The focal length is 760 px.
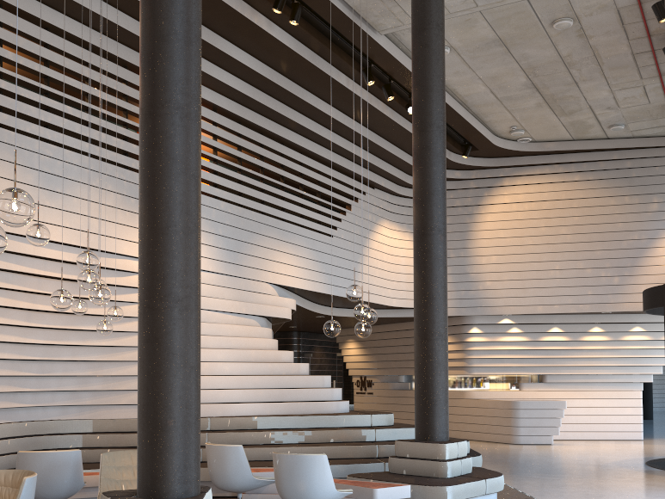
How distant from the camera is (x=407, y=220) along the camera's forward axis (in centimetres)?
1644

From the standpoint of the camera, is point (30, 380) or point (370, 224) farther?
point (370, 224)

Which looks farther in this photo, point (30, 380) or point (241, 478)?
point (30, 380)

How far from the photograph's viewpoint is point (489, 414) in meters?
16.0

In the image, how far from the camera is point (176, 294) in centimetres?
445

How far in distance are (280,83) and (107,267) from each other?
12.9 feet

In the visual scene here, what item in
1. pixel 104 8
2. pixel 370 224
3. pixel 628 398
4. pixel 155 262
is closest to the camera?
pixel 155 262

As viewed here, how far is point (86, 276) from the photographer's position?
224 inches

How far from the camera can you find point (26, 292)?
26.6 feet

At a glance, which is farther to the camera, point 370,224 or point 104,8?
point 370,224

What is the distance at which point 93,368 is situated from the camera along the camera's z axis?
29.7 ft

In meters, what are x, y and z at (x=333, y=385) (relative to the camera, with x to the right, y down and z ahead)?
(0.03, 3.74, 20.71)

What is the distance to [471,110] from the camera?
550 inches

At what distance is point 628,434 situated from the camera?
16.3 metres

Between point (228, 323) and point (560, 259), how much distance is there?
800cm

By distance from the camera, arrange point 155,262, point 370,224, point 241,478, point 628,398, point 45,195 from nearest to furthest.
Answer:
point 155,262 → point 241,478 → point 45,195 → point 370,224 → point 628,398

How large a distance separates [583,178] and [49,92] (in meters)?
11.0

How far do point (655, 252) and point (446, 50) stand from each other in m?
6.85

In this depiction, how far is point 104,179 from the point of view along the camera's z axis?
8926 millimetres

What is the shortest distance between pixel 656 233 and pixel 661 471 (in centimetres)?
591

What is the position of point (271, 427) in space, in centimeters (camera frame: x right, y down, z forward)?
(-79, 230, 963)

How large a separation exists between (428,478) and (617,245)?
372 inches

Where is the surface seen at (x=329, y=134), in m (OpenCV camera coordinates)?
(-0.05, -1.91, 13.15)
